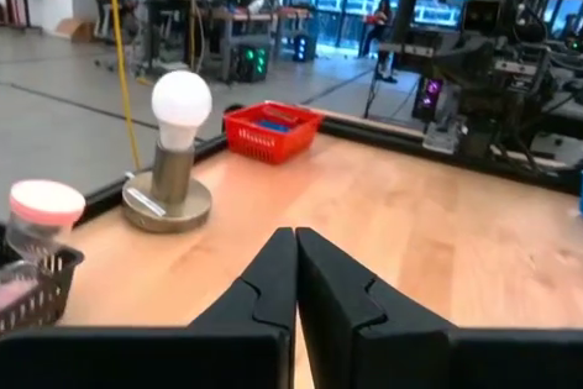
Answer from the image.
| the pink-lidded jar at <46, 203> length estimate | 0.05 meters. |
